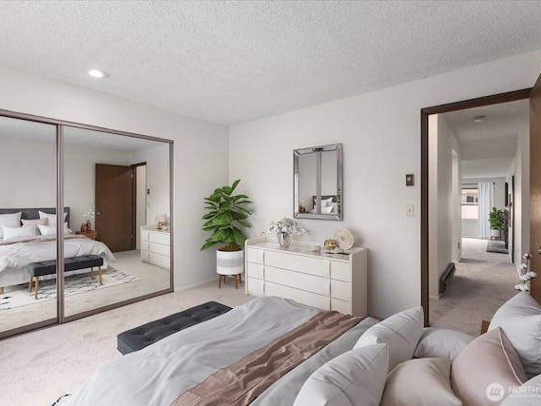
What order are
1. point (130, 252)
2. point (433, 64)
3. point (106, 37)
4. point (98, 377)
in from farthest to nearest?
point (130, 252)
point (433, 64)
point (106, 37)
point (98, 377)

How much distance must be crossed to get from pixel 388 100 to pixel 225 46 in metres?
1.86

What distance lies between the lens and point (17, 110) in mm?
2754

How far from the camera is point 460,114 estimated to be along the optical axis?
3991mm

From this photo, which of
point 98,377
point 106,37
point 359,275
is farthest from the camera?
point 359,275

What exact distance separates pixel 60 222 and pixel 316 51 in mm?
3080

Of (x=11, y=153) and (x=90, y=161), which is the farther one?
(x=90, y=161)

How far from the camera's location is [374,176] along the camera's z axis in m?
3.32

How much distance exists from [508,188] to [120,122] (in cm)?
1066

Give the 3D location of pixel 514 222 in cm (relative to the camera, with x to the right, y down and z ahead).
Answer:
(486, 40, 579)

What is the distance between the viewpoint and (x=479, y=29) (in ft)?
6.93

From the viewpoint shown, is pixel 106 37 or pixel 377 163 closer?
pixel 106 37

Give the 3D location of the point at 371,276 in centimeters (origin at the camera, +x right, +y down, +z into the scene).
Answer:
(116, 84, 334)

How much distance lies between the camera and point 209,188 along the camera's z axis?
15.1ft

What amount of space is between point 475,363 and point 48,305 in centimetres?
368

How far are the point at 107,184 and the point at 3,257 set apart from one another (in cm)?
119

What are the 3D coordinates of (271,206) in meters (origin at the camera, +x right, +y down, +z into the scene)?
(0.01, 0.06, 4.34)

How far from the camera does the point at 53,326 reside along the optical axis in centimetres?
299

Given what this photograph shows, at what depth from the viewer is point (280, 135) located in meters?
4.19

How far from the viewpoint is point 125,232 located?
364 centimetres

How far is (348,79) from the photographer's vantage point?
2.97 meters

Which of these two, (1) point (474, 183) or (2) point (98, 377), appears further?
(1) point (474, 183)

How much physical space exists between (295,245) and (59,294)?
2.75 metres
